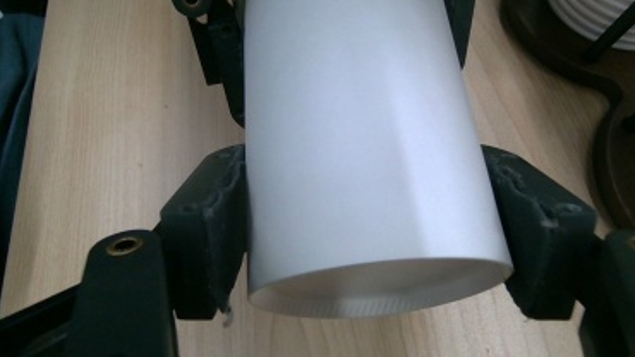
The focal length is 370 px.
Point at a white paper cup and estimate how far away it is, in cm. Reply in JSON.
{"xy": [376, 241], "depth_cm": 6.0}
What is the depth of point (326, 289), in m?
0.079
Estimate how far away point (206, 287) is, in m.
0.068
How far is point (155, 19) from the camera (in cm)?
22.0
